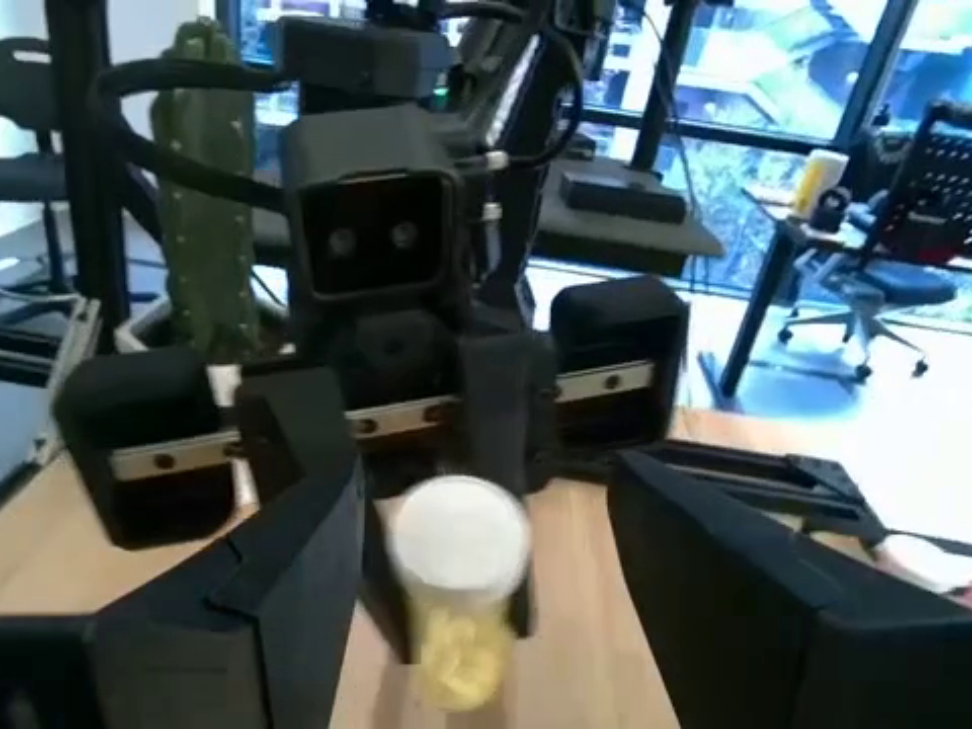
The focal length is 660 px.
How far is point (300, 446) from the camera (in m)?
0.166
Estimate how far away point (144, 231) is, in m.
0.571
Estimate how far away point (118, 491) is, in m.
0.189
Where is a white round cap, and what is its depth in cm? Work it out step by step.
Position in the image: (458, 529)
Endpoints: (389, 540), (529, 540)
Size in pixels = 529 - 389 = 140 px
Real size ~ 2.7 cm
Distance = focal length * real size / size in pixels = 660 * 2.7 / 140 = 12.7 cm
